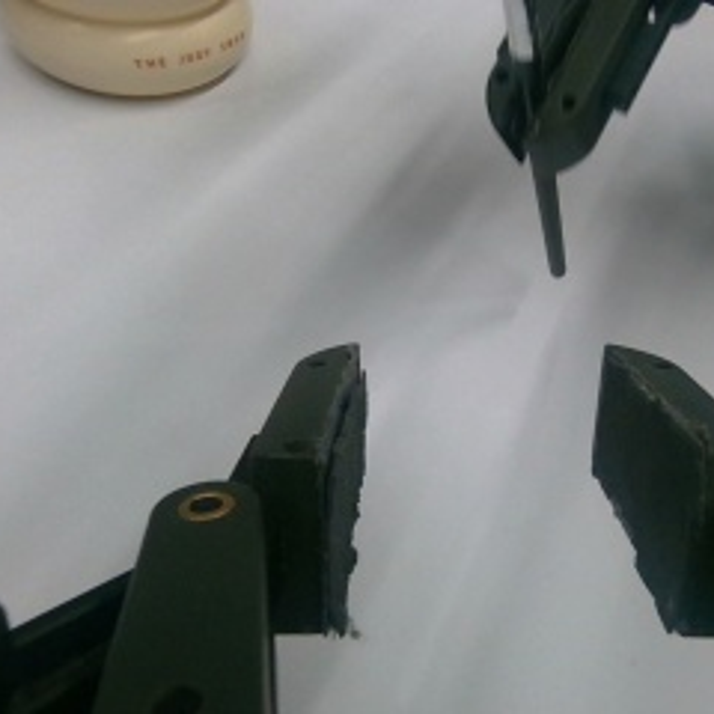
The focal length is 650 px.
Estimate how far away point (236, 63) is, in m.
0.29
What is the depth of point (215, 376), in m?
0.20
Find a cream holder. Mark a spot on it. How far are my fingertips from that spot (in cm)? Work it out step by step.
Where the fingertips would meet: at (484, 394), depth ~ 11.2 cm
Cream holder: at (129, 37), depth ~ 24.7 cm
Forward = object depth - fingertip depth = 24.7 - 11.2 = 13.5 cm
Right of the fingertips ~ -12.4 cm
Down from the fingertips ~ -13.0 cm
Distance = sqrt(forward**2 + right**2 + down**2) = sqrt(13.5**2 + (-12.4)**2 + (-13.0)**2) = 22.5 cm
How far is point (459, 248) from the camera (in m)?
0.26
